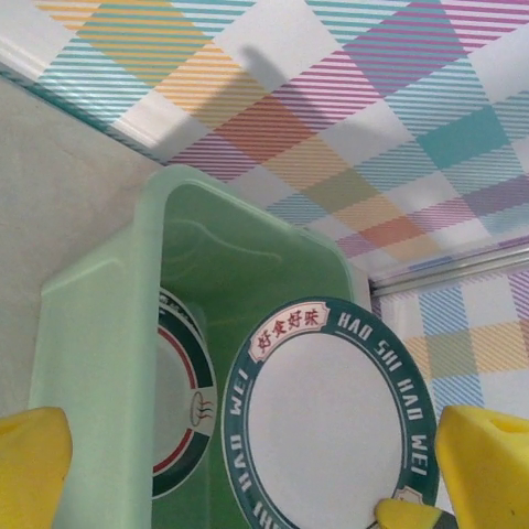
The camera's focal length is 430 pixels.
Question: What lateral offset separates the green-rimmed plate at (327, 424) from the gripper's fingertips? Use a full sentence.
Answer: To line the gripper up with the green-rimmed plate at (327, 424), it needs to move 0.055 m right.

Question: I need the approach-axis distance from the fingertips to the green-rimmed plate at (327, 424). Use a full sentence.
Answer: Along the gripper's pointing direction, the green-rimmed plate at (327, 424) lies ahead of the fingertips by 0.155 m.

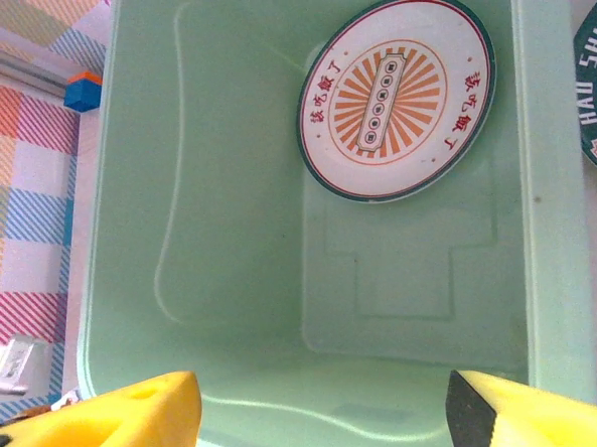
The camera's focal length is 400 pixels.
Question: What lateral offset separates the plastic bin at (550, 202) from the gripper's fingertips? Use a full sentence.
Answer: To line the gripper up with the plastic bin at (550, 202), it needs to move 0.060 m right.

Question: I need the approach-axis distance from the fingertips to the plastic bin at (550, 202). Use a full sentence.
Answer: Along the gripper's pointing direction, the plastic bin at (550, 202) lies ahead of the fingertips by 0.030 m.

